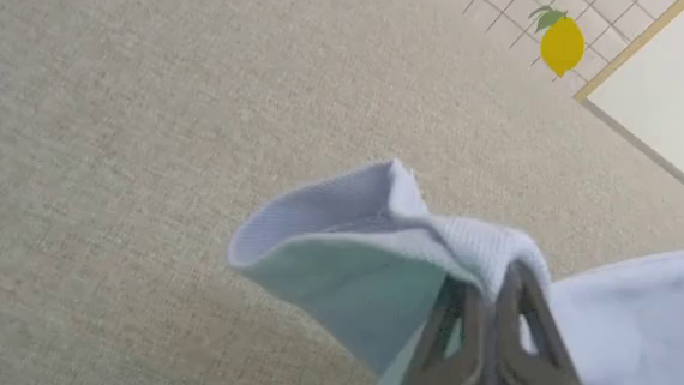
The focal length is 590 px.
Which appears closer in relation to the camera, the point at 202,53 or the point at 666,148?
the point at 202,53

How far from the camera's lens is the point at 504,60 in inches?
17.59

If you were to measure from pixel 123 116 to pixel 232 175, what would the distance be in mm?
44

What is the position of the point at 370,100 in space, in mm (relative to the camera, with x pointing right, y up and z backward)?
(16, 49, -317)

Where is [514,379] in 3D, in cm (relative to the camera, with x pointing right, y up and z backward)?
(2.2, -2.5, -7.4)

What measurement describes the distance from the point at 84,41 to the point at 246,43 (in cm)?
7.0

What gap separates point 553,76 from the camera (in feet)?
3.277

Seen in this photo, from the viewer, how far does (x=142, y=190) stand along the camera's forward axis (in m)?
0.232

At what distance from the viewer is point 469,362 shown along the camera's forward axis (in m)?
0.078

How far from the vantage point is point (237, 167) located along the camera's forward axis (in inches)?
10.02

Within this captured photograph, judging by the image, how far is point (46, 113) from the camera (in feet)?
0.765

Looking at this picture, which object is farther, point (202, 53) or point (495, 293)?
point (202, 53)

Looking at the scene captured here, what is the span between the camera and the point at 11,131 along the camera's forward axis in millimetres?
224

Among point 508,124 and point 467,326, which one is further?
point 508,124

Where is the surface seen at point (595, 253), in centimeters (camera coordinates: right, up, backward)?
(15.6, -3.7, -34.0)

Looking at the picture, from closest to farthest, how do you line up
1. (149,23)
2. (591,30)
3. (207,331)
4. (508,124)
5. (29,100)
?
(207,331)
(29,100)
(149,23)
(508,124)
(591,30)

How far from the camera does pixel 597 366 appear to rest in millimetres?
235

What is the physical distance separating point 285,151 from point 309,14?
0.341 ft

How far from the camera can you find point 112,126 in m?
0.241

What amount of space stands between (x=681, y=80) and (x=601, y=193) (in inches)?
36.46

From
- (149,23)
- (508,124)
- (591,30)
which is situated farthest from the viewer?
(591,30)

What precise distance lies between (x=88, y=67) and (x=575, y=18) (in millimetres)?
858

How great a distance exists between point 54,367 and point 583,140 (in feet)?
1.233
